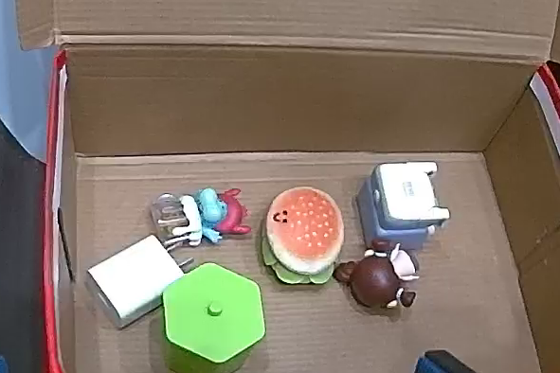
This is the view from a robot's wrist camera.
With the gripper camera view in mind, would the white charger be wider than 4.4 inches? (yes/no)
No.
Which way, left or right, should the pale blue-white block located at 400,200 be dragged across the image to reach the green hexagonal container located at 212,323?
left
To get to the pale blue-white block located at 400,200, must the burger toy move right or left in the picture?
right
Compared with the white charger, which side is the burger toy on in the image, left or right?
right
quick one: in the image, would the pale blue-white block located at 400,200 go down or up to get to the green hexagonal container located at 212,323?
down
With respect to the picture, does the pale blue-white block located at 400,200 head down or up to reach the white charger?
down
